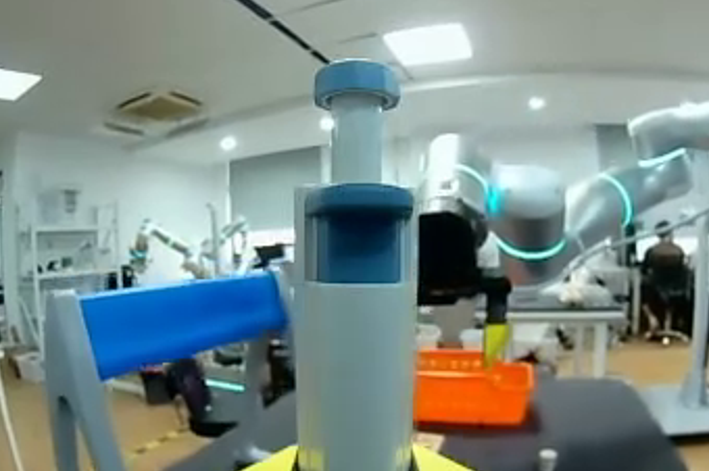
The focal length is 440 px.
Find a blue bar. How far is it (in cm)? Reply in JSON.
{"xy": [142, 326], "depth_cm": 34.2}
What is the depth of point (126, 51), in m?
2.639
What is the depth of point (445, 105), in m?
4.391
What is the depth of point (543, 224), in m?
0.539
